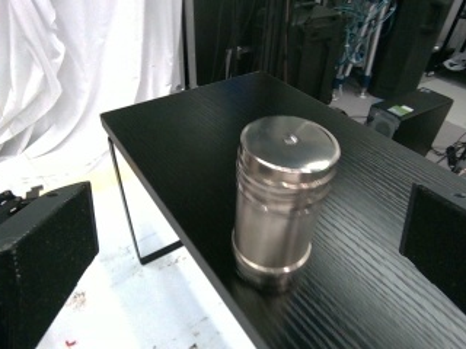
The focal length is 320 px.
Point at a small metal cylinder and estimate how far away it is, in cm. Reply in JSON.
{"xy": [290, 150], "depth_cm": 12.4}
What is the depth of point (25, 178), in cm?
150.4
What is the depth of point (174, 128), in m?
0.283
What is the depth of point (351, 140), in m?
0.273
